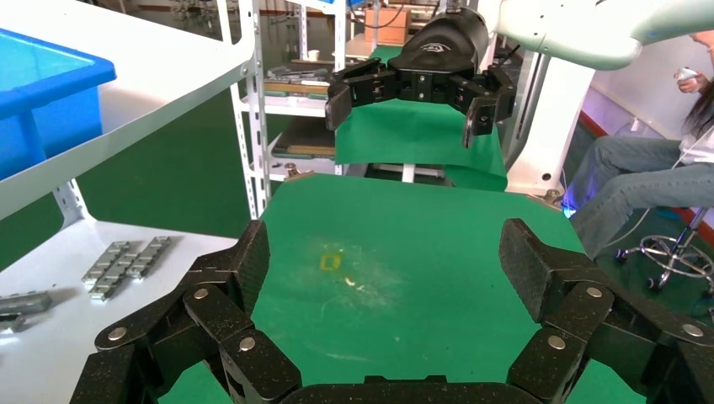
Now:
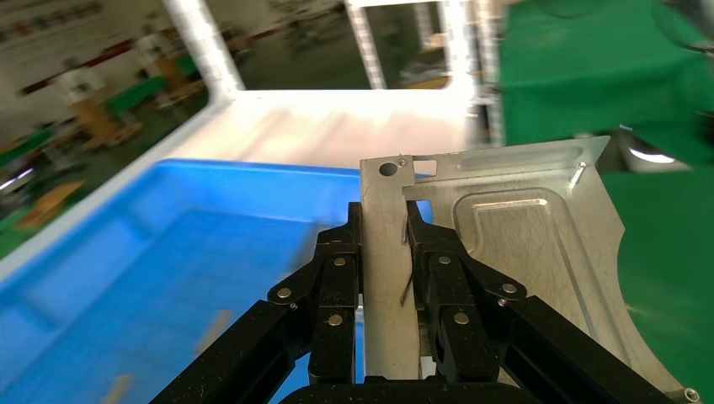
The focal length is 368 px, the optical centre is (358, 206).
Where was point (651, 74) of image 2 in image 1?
[423, 117]
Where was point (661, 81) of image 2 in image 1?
[429, 124]
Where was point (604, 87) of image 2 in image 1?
[391, 119]
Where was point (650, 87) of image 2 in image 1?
[422, 128]
